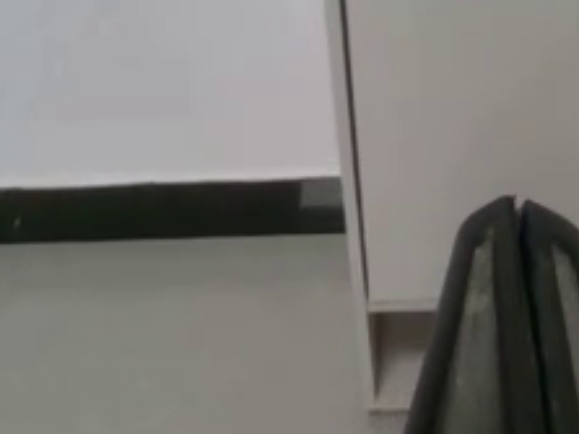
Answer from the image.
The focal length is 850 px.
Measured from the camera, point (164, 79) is 90.7cm away.
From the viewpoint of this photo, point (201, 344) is 89.6cm away.
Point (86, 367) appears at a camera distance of 89.2cm.
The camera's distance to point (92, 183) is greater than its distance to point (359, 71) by 43.9cm.
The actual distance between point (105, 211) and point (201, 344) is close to 20.7cm.
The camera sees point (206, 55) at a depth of 88.8cm.
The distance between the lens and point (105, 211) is 100.6cm.
